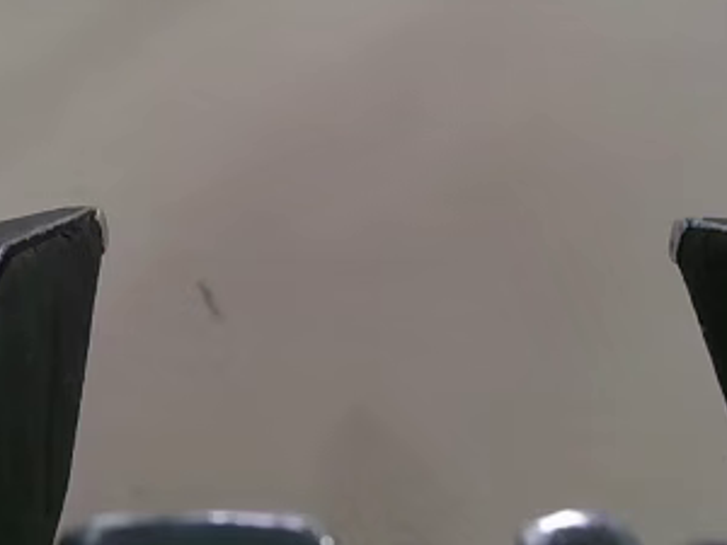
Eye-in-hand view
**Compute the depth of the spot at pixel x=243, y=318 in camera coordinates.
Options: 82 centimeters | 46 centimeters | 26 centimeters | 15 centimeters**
15 centimeters

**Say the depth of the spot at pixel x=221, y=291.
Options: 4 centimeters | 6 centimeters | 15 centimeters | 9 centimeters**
15 centimeters

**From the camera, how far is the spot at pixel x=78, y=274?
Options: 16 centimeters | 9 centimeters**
9 centimeters

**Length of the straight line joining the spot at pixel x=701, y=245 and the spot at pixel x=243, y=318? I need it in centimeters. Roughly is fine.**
7 centimeters.

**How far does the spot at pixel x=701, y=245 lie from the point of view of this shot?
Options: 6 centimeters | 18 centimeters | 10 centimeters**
10 centimeters

